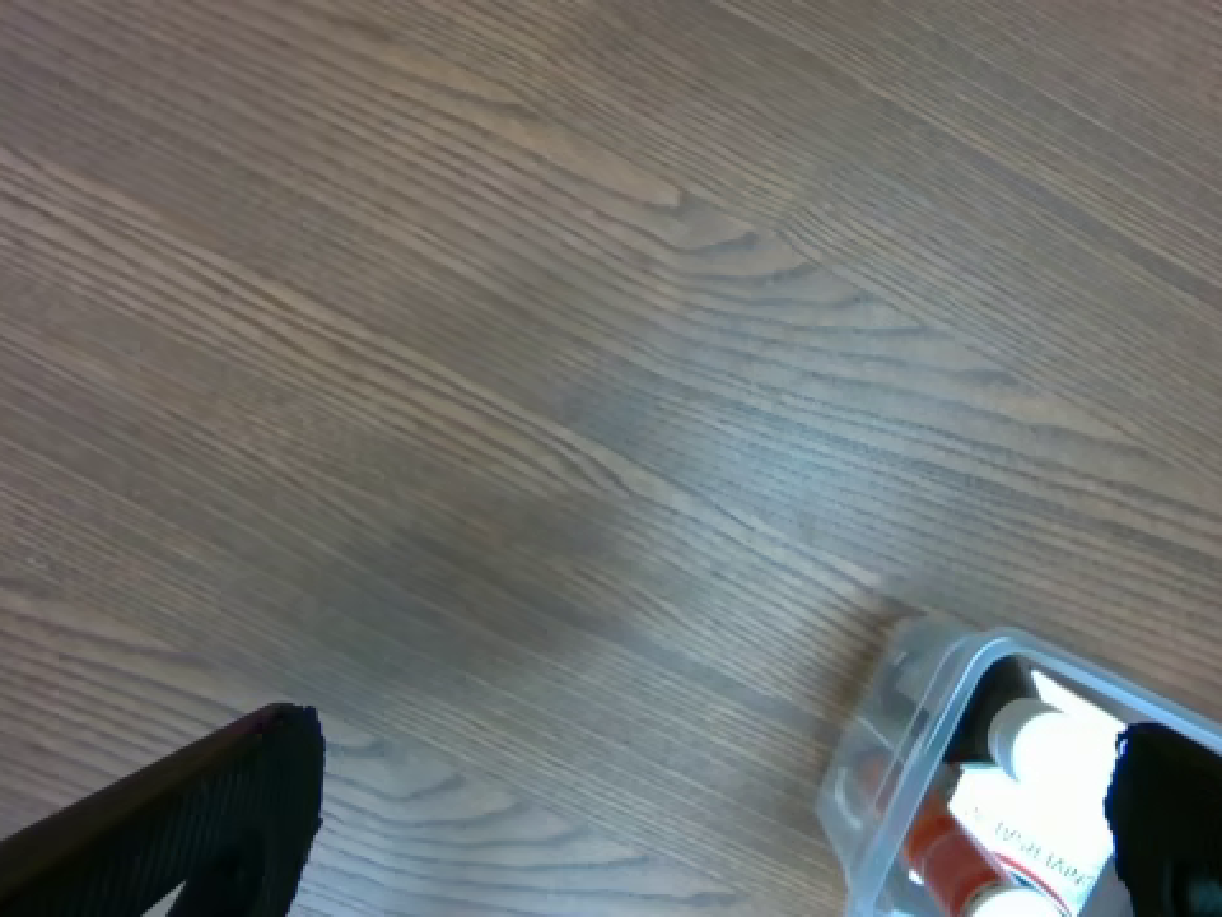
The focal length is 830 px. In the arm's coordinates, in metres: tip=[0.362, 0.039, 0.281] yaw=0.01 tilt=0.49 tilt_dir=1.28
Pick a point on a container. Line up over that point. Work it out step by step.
Container: at (922, 739)
Where the gripper would land: (614, 540)
Error right in the image ≈ 0.109 m
Error up in the image ≈ -0.065 m
Image right, in the arm's axes = (cos(yaw), sin(yaw)) = (cos(0.01), sin(0.01)) = (1.000, 0.010)
Image up, in the arm's axes = (-sin(yaw), cos(yaw)) = (-0.010, 1.000)
Move = error right × image right + error up × image up = 0.109 × (1.000, 0.010) + (-0.065) × (-0.010, 1.000) = (0.110, -0.064) m
Target = tip + move = (0.362, 0.039) + (0.110, -0.064) = (0.472, -0.025) m
Length of the move = √(0.110² + (-0.064)²) = 0.127 m
Lined up before moving (within 0.02 m)? 0.127 ≥ 0.02, so no
